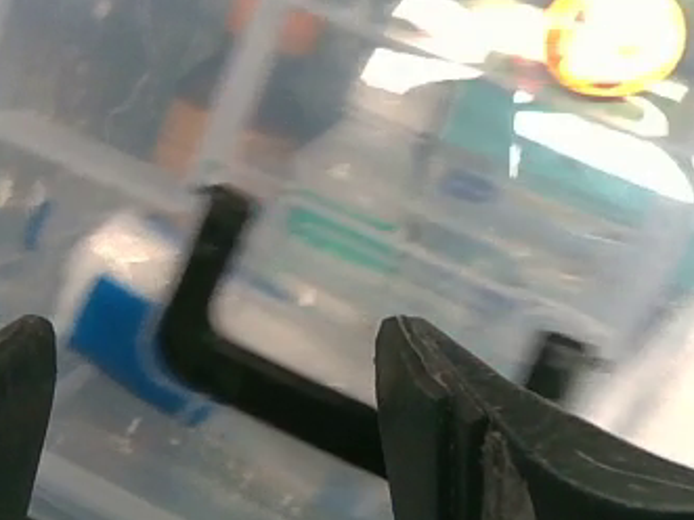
Please tell me the depth of point x=141, y=284 as seen from the camera. [millimeters]
About 167 mm
please estimate depth for point x=367, y=112
[millimeters]
About 158 mm
Camera-to-point x=692, y=1 range (millimeters)?
About 150 mm
Looking at this photo, what's the depth of point x=399, y=225 (millimeters)?
About 160 mm
What's the camera depth reading for point x=621, y=340 (millimeters)?
About 159 mm
